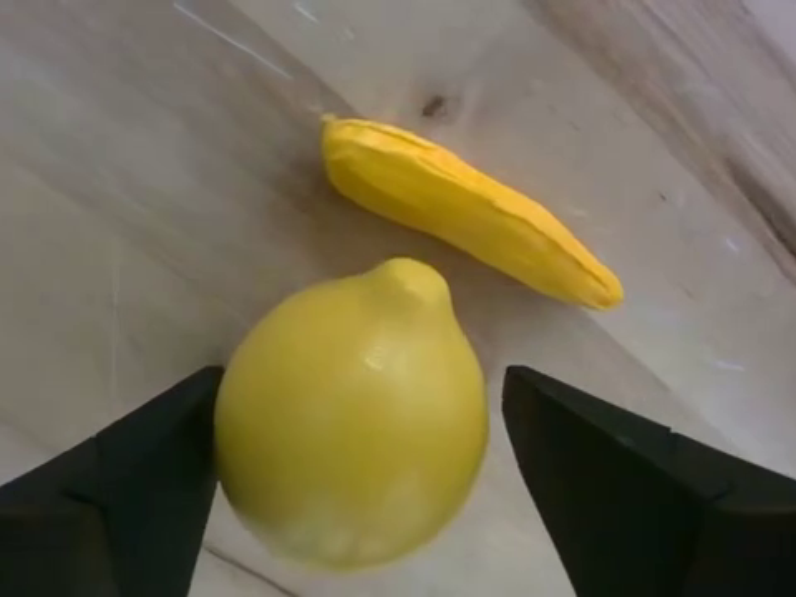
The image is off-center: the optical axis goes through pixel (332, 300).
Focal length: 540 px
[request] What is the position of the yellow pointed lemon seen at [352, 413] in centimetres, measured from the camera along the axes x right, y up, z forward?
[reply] 0.3, -1.7, 7.6
